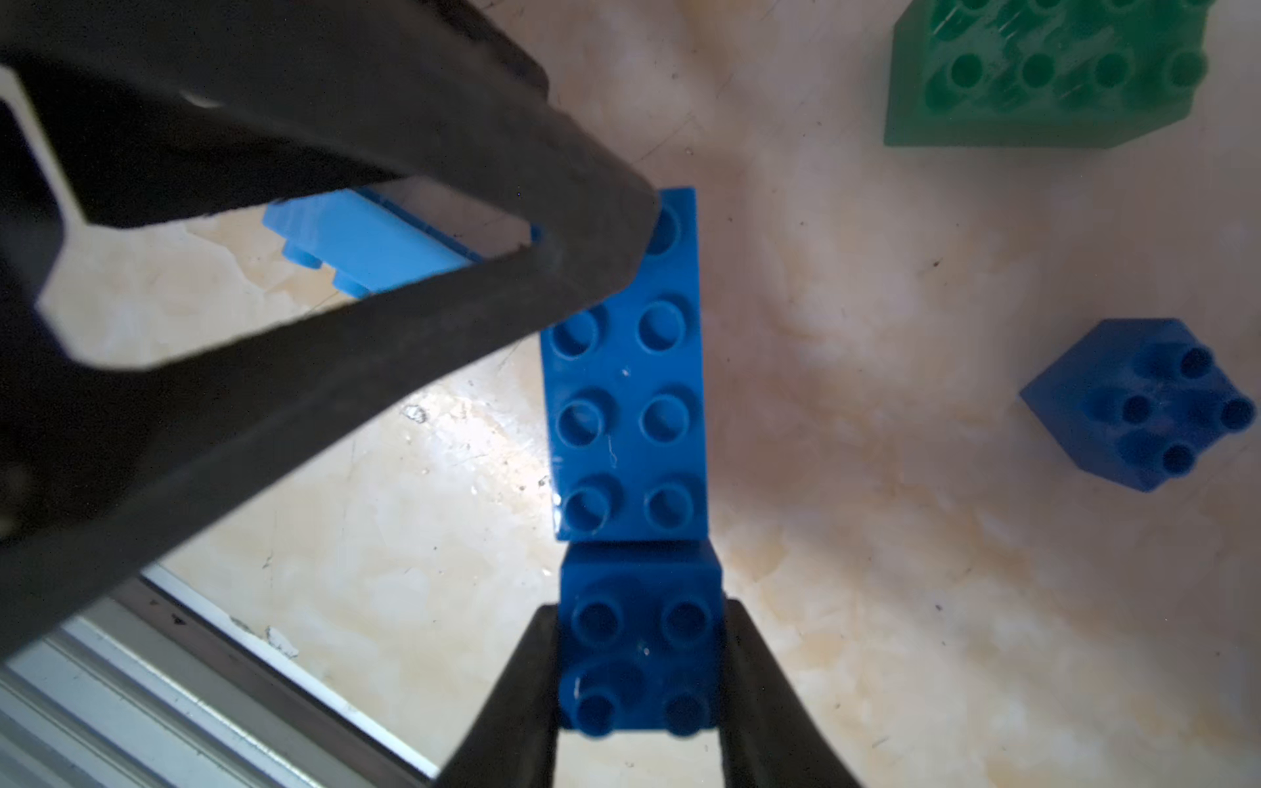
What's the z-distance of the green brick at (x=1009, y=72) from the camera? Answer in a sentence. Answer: It's 10.9 cm away.
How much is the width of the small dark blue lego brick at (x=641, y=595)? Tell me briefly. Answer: roughly 3.1 cm
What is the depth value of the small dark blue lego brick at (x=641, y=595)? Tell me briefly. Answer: Estimated at 8.3 cm.
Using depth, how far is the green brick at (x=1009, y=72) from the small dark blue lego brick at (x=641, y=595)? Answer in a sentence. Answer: The distance is about 14.5 cm.
